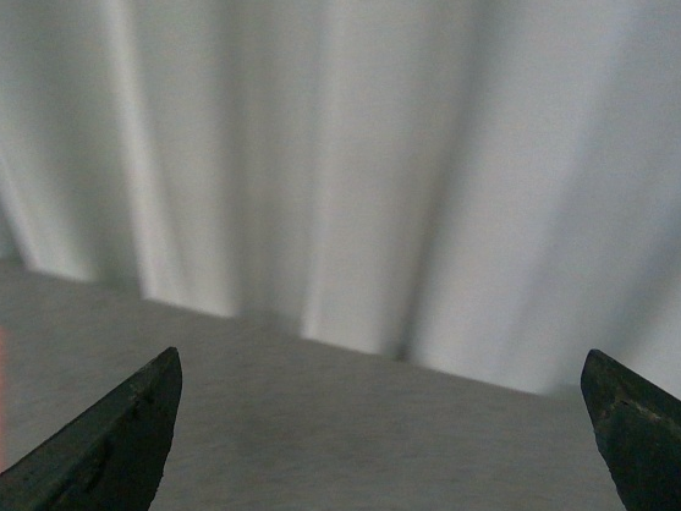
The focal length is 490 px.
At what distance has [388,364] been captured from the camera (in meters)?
0.52

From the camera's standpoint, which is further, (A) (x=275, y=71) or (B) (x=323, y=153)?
(A) (x=275, y=71)

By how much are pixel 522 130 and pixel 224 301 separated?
365 mm

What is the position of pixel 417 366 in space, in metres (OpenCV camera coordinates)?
(0.082, 0.118, 0.520)

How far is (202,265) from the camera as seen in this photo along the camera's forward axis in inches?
20.65

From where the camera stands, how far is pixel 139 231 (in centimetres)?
50.4

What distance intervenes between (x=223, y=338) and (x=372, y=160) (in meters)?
0.27

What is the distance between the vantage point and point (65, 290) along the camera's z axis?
591mm

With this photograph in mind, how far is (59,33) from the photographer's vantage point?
16.17 inches

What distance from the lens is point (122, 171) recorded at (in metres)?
0.51

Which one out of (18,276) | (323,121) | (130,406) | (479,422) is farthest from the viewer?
(18,276)

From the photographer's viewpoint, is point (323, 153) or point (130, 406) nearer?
point (130, 406)

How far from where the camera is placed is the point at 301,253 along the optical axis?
0.50 meters

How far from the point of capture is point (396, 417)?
1.520ft

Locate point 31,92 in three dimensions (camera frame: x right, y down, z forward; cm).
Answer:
(-28.7, -15.1, 44.2)

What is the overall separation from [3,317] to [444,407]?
0.49 m

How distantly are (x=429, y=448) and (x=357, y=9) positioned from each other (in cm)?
36.2

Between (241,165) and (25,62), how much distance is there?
0.21 m

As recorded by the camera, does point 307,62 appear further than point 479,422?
No

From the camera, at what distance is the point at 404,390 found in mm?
491

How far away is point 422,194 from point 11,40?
383 mm

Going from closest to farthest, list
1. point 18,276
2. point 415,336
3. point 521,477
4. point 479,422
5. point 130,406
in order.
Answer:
point 130,406, point 521,477, point 479,422, point 415,336, point 18,276

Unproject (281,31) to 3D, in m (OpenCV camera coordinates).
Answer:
(-0.049, -0.188, 0.404)
